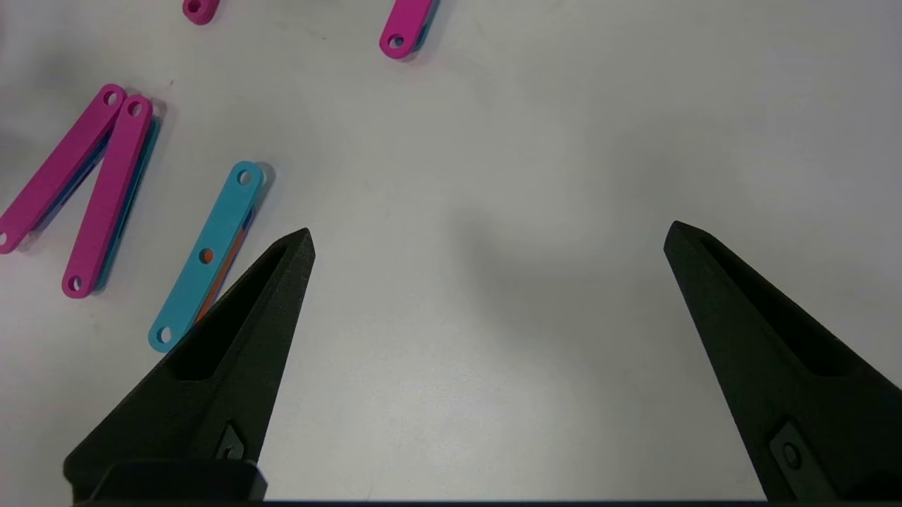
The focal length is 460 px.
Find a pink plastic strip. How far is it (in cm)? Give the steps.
Position in the image: (132, 122)
Endpoints: (75, 298), (142, 97)
Size in pixels = sqrt((142 - 75)^2 + (298 - 97)^2) = 212 px
True size: about 12.8 cm
Depth = focal length * true size / size in pixels = 460 * 12.8 / 212 = 27.8 cm
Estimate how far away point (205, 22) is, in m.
0.29
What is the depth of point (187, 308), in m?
0.26
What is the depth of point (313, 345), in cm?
25.6
